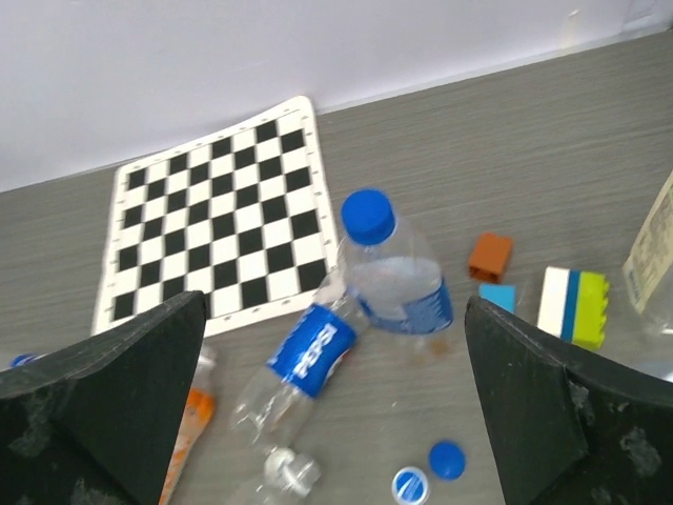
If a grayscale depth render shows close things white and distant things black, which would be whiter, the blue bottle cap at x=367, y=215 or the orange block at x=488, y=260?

The blue bottle cap

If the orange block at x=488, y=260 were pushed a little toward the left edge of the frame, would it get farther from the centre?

No

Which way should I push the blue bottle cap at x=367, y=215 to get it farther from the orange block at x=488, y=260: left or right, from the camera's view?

Left

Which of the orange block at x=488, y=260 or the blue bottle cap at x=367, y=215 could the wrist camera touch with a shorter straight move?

The blue bottle cap

